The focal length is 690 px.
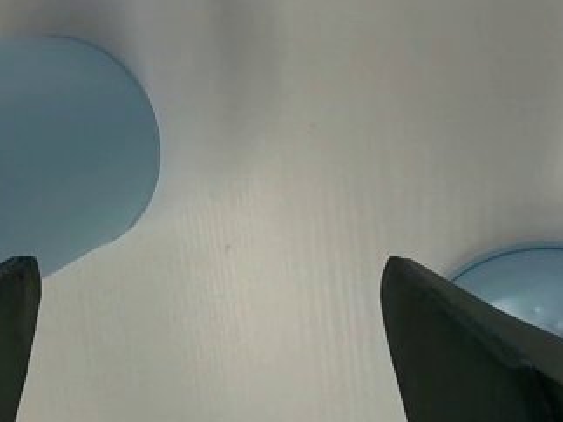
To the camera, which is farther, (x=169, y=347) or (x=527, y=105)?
(x=169, y=347)

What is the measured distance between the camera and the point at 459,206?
28.4 cm

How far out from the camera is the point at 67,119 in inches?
9.10

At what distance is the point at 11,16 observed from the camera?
1.032 ft

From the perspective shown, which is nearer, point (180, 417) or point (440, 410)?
point (440, 410)

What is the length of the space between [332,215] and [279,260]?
0.03m

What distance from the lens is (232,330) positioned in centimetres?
32.2

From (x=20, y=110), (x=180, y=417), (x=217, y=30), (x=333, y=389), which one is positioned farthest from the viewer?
(x=180, y=417)

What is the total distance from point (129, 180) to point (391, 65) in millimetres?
116

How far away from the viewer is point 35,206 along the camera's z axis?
210mm

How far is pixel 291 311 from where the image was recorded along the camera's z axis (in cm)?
31.2

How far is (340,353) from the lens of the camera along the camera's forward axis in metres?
0.31

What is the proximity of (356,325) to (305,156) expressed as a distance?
3.06 inches

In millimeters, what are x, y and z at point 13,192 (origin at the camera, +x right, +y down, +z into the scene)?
(-81, -5, 198)

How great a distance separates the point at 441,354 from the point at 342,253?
185 mm

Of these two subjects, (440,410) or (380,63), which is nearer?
(440,410)

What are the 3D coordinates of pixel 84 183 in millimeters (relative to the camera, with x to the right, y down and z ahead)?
(-70, -10, 238)

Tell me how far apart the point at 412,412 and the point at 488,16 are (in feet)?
0.59

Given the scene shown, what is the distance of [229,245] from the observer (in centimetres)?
31.3

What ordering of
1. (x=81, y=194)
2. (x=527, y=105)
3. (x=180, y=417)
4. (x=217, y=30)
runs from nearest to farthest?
(x=81, y=194) → (x=527, y=105) → (x=217, y=30) → (x=180, y=417)

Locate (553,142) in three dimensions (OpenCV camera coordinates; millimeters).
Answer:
(103, -27, 269)

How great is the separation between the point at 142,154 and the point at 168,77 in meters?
0.04

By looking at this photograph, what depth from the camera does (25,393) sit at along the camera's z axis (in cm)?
36.2
